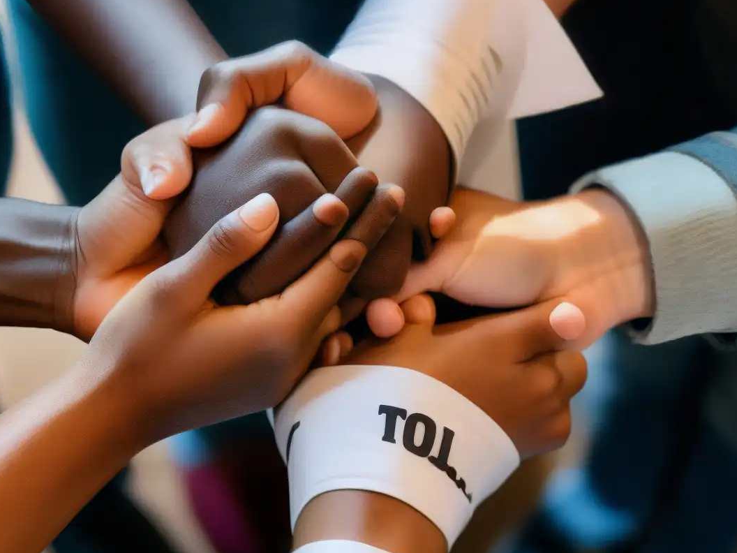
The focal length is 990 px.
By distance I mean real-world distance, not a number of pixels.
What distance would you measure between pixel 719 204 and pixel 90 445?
420 millimetres

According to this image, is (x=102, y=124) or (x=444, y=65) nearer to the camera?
(x=444, y=65)

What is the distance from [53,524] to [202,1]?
484mm

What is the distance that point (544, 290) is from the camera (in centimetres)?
69

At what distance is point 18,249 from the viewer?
650 millimetres

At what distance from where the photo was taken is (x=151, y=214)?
0.63 metres

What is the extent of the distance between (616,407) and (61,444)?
0.70m

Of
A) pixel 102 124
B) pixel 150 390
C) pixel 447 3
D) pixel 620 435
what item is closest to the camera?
pixel 150 390

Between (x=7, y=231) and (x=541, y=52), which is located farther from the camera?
(x=541, y=52)

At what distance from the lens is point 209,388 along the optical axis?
594mm

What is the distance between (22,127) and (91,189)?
0.56 meters

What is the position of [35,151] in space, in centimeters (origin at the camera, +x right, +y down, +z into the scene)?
(-46, -17, 133)

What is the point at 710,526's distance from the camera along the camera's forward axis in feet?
3.35

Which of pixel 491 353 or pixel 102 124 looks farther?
pixel 102 124

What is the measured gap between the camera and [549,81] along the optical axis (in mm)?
802

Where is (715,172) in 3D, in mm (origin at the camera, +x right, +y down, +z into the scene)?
(223, -67, 657)

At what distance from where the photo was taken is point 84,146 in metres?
0.89

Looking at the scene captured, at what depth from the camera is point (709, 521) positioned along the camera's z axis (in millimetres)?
1020

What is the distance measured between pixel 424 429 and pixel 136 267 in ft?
0.72

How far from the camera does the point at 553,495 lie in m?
1.16

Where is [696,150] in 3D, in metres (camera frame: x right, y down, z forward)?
(0.22, -0.08, 0.67)

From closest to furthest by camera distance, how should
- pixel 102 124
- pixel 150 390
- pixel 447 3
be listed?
pixel 150 390 → pixel 447 3 → pixel 102 124

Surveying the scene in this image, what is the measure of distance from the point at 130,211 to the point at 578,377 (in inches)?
13.2
